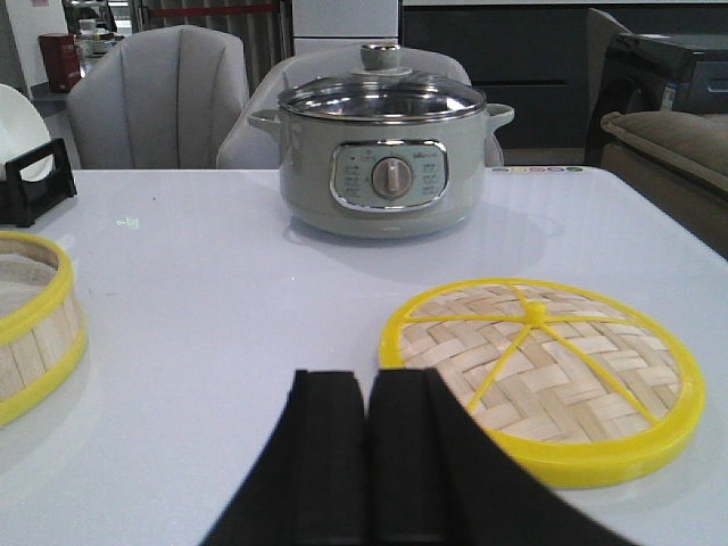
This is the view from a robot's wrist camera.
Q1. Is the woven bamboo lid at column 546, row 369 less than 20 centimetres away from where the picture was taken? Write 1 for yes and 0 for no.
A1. 0

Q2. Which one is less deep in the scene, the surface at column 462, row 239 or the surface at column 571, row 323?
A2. the surface at column 571, row 323

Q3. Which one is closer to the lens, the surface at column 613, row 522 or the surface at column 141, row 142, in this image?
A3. the surface at column 613, row 522

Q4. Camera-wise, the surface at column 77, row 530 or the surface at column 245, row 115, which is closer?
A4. the surface at column 77, row 530

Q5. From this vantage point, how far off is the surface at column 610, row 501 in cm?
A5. 31.2 centimetres

